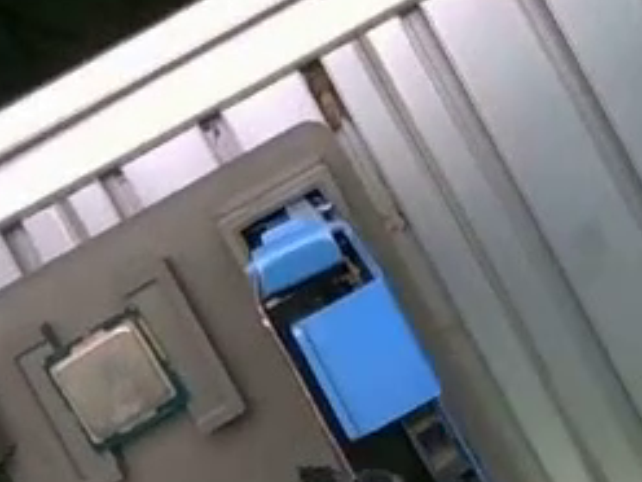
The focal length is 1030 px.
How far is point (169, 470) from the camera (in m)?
0.352
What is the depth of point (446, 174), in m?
0.361
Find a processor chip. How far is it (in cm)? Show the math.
Position in the image: (115, 379)
Edge pixels: (88, 337), (141, 429)
Size in the image = sqrt((141 - 88)^2 + (429 - 337)^2) = 106 px
Actual size ≈ 3.6 cm
Distance from the camera = focal length * actual size / size in the image = 1030 * 3.6 / 106 = 35.0 cm
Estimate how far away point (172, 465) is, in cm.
35.2
